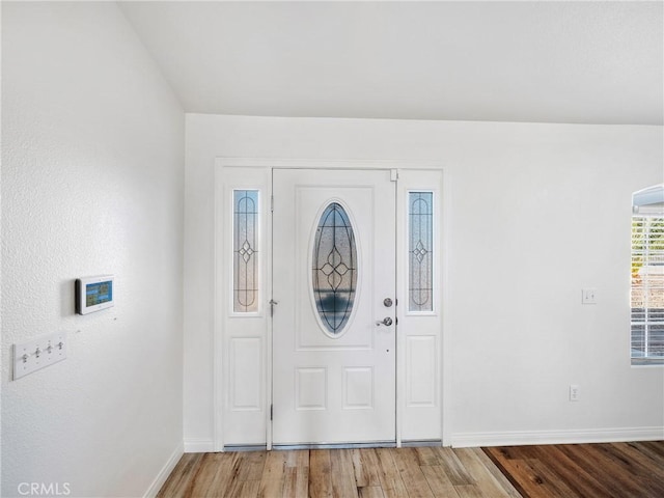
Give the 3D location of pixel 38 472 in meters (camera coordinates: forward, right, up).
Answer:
(1.07, -0.93, -0.71)

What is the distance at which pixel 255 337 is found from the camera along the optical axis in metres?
2.49

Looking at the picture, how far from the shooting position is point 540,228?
8.54ft

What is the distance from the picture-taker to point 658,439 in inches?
104

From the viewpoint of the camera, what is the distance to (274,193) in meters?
2.51

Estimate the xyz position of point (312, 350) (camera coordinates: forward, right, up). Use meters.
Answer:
(2.52, -0.14, -0.75)

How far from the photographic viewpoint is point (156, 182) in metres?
1.97

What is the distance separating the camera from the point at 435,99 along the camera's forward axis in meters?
2.23

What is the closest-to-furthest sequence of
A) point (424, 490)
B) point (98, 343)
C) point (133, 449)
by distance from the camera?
1. point (98, 343)
2. point (133, 449)
3. point (424, 490)

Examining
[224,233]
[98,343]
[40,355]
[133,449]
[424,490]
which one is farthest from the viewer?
[224,233]

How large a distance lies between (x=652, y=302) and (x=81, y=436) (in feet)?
12.5

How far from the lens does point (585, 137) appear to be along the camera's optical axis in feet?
8.63

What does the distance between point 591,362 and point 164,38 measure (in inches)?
139

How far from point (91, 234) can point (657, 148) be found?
3.83 m

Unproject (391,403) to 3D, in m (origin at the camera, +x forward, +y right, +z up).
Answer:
(2.54, 0.45, -1.15)

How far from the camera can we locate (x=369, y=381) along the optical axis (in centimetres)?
254

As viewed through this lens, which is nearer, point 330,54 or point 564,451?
point 330,54

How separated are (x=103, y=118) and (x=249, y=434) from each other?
7.22ft

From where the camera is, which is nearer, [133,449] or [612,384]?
[133,449]

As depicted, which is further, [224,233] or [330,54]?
[224,233]

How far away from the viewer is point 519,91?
2.12 meters

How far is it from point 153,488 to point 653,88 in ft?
12.5

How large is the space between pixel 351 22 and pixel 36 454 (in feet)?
6.49
